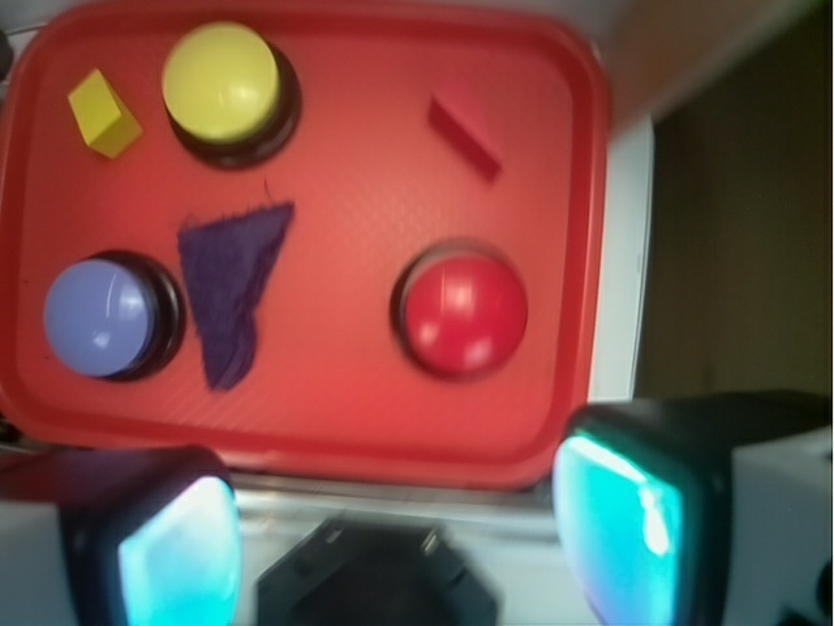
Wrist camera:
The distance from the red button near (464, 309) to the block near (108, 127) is 9.9 in.
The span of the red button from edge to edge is 2.9 in.
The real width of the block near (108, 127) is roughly 1.3 in.
